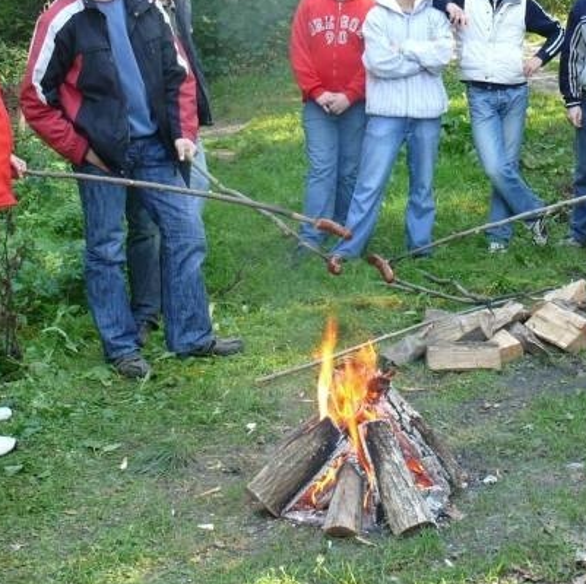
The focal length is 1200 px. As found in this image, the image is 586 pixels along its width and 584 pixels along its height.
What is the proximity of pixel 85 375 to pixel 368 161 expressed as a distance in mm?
2826

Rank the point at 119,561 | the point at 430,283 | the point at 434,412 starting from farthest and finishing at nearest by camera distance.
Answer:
1. the point at 430,283
2. the point at 434,412
3. the point at 119,561

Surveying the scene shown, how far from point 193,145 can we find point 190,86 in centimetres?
32

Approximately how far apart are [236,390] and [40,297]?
1.88 metres

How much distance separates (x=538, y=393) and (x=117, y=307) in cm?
220

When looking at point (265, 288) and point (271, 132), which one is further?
point (271, 132)

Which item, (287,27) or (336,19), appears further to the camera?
(287,27)

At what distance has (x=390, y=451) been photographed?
15.0 ft

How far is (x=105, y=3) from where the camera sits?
19.6 ft

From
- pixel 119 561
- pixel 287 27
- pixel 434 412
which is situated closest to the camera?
pixel 119 561

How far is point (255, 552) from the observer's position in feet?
14.4

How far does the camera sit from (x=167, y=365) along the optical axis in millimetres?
6339

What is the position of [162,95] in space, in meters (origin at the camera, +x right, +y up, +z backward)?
(-0.67, 1.01, -6.14)

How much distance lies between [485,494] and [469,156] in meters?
6.52

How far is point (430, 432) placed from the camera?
4816 mm

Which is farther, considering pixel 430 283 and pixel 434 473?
pixel 430 283

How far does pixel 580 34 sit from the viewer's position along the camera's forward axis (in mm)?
8102

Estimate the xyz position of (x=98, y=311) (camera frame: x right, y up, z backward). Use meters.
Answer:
(-1.02, -0.10, -6.29)

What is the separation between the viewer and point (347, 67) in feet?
26.5

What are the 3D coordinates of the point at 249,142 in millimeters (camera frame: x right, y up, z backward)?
(-455, 1556, -12396)

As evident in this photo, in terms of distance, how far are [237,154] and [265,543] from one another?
7.96m

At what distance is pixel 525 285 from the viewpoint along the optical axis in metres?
7.59

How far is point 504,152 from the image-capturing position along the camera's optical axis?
8449 millimetres
